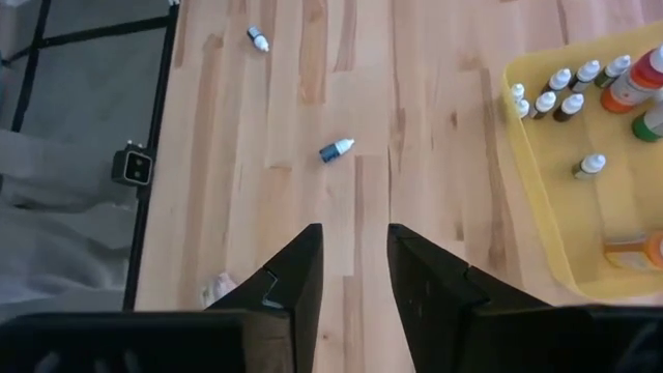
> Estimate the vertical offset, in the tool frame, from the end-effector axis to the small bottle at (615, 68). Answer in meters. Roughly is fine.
0.04 meters up
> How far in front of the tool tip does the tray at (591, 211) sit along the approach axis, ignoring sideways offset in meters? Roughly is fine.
0.24 meters
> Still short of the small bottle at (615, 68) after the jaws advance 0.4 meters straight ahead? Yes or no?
No
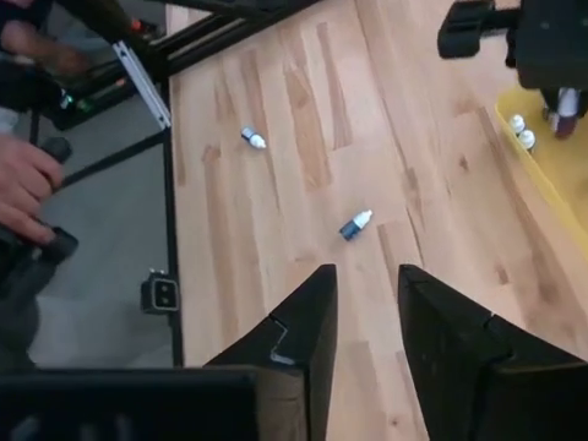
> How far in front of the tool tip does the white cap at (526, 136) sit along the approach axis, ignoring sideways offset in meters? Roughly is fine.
0.35 meters
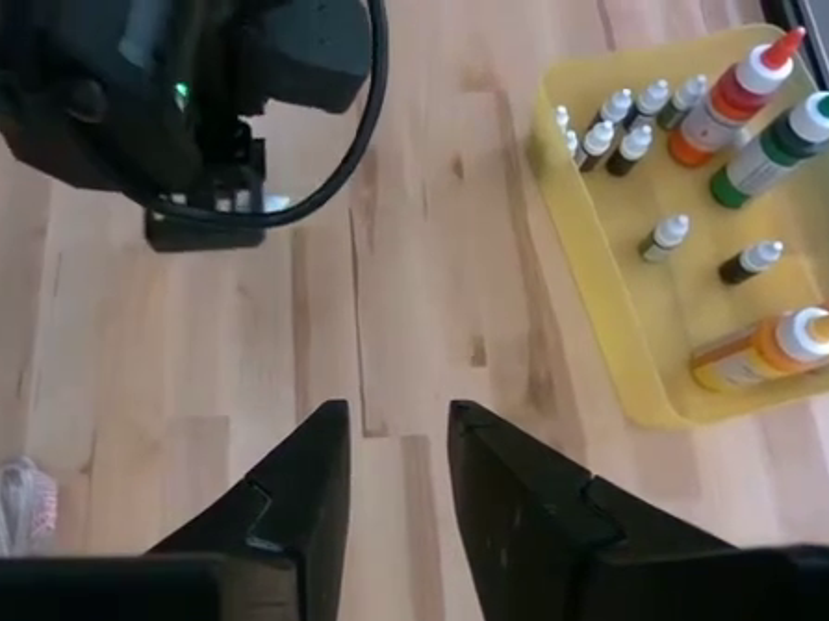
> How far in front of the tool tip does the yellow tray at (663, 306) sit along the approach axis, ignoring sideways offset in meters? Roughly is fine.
0.31 meters
